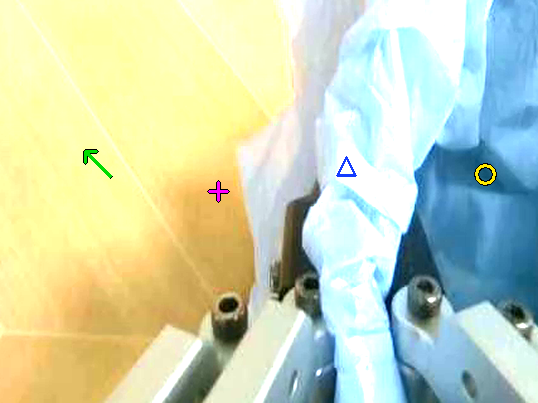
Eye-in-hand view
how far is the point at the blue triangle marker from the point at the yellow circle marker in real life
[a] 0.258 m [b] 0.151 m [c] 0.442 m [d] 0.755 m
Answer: b
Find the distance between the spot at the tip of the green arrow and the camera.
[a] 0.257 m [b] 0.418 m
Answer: b
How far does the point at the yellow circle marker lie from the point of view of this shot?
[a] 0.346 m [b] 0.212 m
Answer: b
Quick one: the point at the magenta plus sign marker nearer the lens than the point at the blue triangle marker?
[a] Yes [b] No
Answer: b
